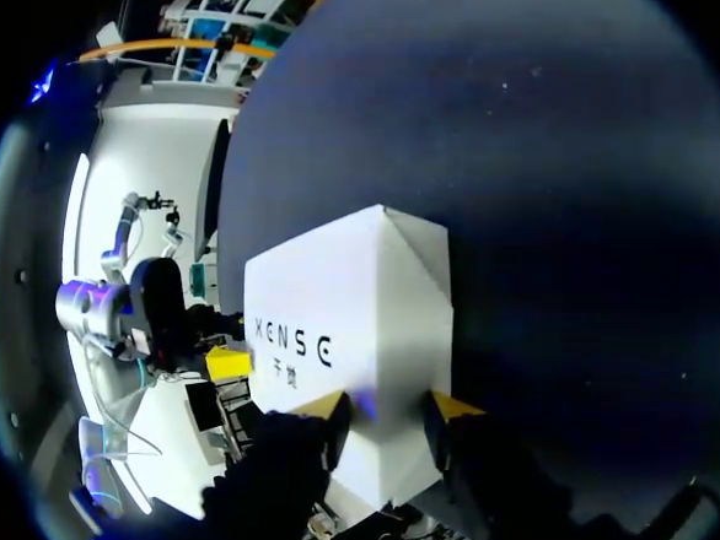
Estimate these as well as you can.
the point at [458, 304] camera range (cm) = 11.4
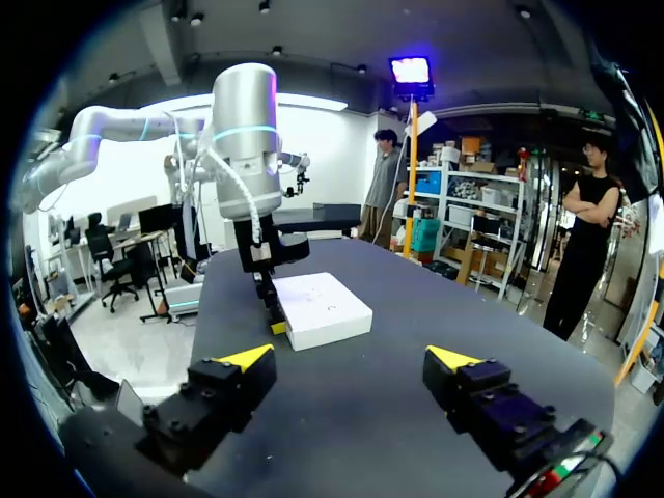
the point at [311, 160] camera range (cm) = 320.4
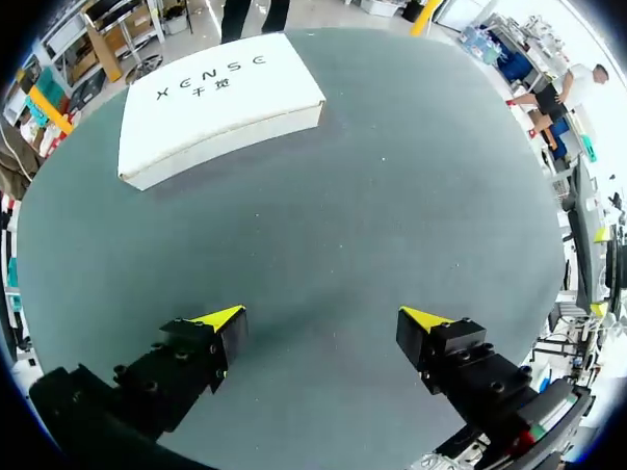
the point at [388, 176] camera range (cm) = 20.8
